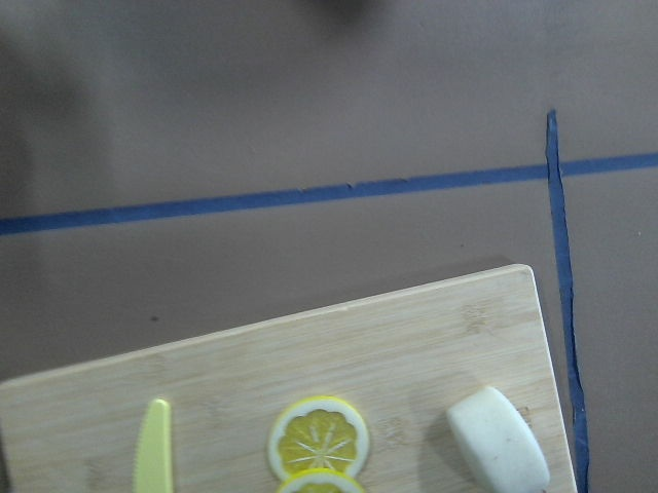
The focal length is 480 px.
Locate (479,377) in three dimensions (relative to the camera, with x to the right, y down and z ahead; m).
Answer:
(0.094, 0.080, 0.299)

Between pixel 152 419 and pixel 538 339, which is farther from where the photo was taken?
pixel 538 339

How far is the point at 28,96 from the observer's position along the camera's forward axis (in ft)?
0.942

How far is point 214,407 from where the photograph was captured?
282 millimetres

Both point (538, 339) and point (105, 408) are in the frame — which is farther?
point (538, 339)

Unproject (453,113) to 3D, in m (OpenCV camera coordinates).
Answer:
(0.081, -0.088, 0.310)

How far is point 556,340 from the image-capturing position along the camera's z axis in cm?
31.5

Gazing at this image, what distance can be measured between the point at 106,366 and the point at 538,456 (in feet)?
0.810

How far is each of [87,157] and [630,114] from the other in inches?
13.89

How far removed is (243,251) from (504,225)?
0.557 ft

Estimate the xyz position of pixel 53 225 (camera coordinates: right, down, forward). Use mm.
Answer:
(-166, -14, 288)

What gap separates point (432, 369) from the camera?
11.67 inches

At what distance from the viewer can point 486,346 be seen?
29.9cm

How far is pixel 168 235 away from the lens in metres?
0.294

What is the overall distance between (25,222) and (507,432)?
1.001 ft

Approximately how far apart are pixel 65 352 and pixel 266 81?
0.676ft

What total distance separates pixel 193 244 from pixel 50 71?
0.135 metres

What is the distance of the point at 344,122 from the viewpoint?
30.4cm

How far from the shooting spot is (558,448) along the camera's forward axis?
302mm

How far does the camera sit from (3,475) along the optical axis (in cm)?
27.6
